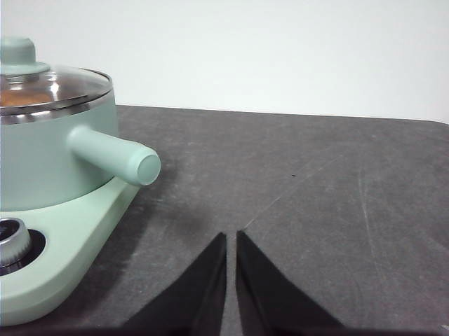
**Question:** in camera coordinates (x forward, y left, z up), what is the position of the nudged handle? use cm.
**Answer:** [24.3, 9.0, 0.9]

